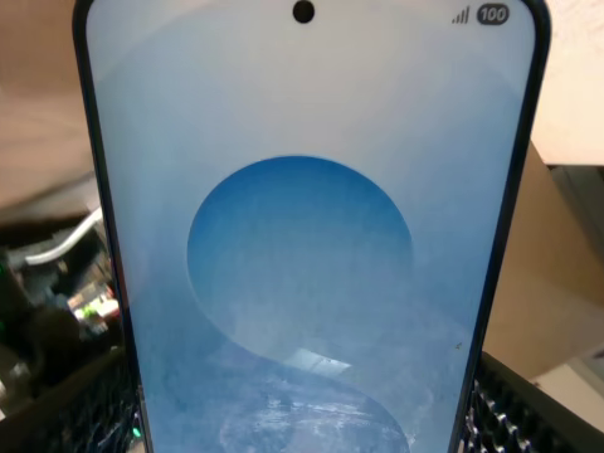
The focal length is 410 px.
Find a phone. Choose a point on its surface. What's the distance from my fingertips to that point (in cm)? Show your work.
Where the fingertips would meet: at (299, 371), depth: about 9.5 cm
Phone: at (310, 125), depth: about 6.9 cm
Ahead = object depth - fingertip depth = 6.9 - 9.5 = -2.6 cm
Right of the fingertips: about 0.2 cm
Down from the fingertips: about -5.1 cm
Straight-line distance = sqrt(ahead^2 + right^2 + down^2) = sqrt((-2.6)^2 + 0.2^2 + (-5.1)^2) = 5.7 cm
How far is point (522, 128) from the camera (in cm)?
6.7
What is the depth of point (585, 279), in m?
0.88
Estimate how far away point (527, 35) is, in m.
0.06
